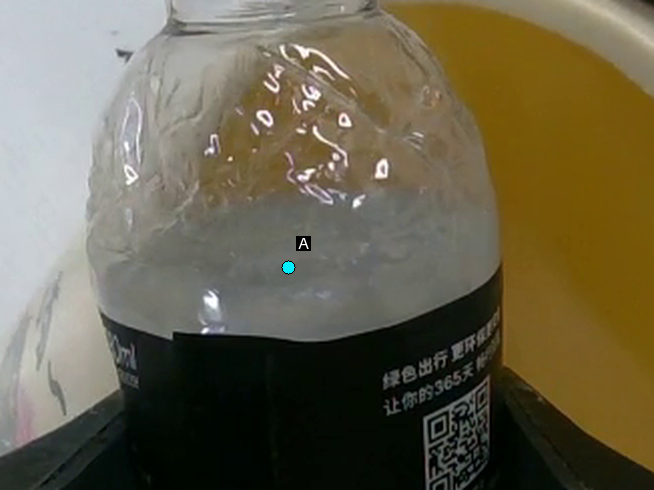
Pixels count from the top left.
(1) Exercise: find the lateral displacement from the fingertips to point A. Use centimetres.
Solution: 0.3 cm left.
